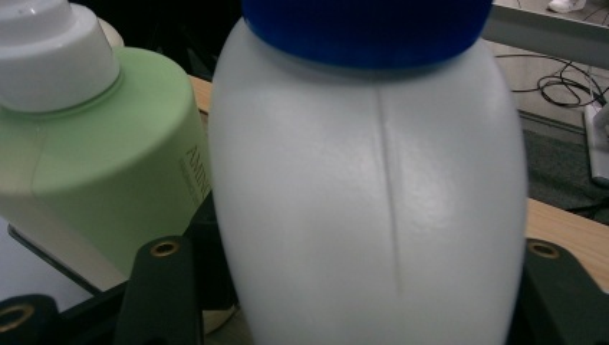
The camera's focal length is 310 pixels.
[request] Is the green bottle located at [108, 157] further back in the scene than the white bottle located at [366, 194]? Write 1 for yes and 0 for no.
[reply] 1
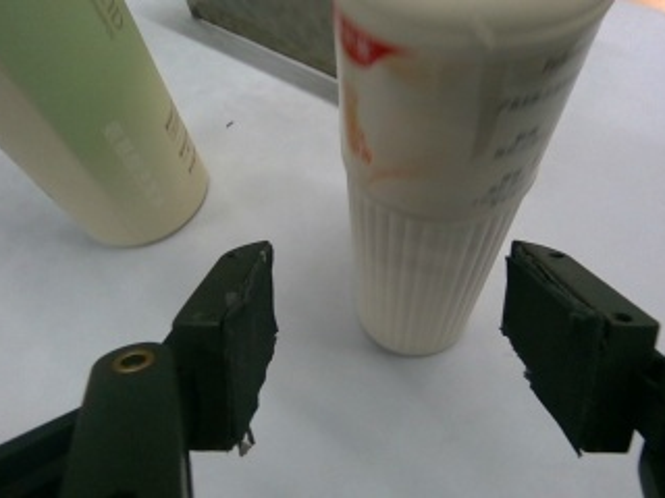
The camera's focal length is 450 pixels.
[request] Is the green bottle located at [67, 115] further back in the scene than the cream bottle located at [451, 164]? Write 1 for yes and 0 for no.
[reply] 1
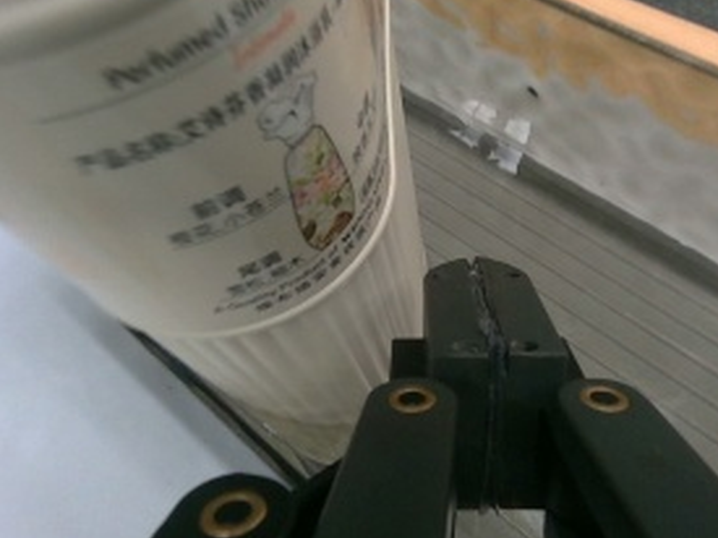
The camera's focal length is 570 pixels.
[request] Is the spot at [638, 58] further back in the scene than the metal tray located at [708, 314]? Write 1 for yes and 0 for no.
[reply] 0
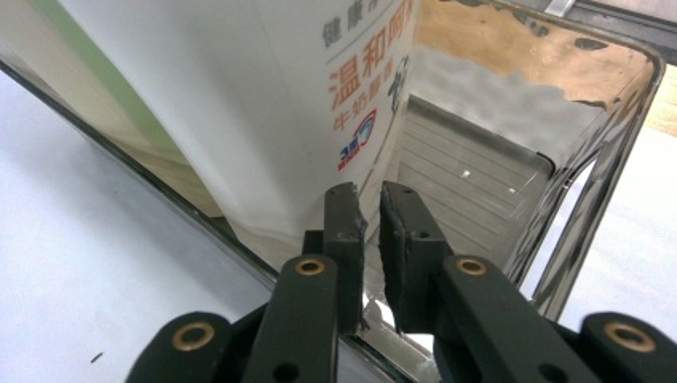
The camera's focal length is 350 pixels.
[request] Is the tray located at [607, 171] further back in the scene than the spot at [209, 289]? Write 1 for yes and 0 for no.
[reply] 0
